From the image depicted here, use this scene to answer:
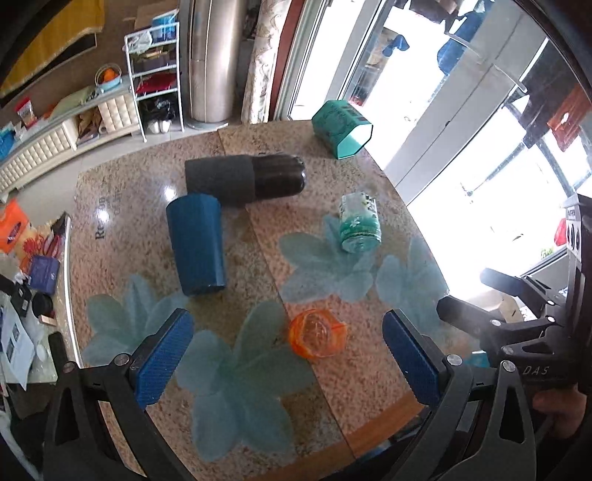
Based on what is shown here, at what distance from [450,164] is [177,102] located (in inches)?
64.26

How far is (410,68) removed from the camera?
1.240 metres

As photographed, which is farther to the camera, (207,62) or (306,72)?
(306,72)

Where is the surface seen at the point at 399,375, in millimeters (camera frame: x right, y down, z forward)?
(171, 207, 289)

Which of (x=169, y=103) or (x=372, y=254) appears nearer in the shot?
(x=372, y=254)

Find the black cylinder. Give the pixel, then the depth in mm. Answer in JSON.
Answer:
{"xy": [246, 179], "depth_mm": 293}

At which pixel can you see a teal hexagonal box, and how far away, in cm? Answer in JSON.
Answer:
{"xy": [340, 129], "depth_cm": 38.3}

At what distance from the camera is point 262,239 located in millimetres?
336

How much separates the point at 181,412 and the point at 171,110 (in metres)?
1.734

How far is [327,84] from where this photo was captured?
1456 mm

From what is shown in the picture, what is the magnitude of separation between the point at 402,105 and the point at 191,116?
1.902 metres

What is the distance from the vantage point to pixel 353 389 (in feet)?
0.884

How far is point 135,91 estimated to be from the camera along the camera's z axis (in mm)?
952

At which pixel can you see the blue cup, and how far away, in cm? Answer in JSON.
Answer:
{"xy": [196, 242], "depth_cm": 24.8}

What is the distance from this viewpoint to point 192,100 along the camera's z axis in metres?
1.265

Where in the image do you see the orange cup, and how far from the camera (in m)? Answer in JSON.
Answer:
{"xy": [317, 337], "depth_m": 0.293}

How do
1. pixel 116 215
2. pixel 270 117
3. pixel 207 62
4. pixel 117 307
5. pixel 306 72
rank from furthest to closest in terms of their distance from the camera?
pixel 270 117 → pixel 306 72 → pixel 207 62 → pixel 116 215 → pixel 117 307

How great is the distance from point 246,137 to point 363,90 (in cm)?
176.1

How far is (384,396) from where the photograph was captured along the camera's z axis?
0.271 meters

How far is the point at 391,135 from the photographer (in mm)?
1878

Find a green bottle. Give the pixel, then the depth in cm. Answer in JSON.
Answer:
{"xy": [360, 223], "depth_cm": 31.3}

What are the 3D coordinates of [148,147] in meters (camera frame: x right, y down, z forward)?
(-0.290, -0.200, 0.363)
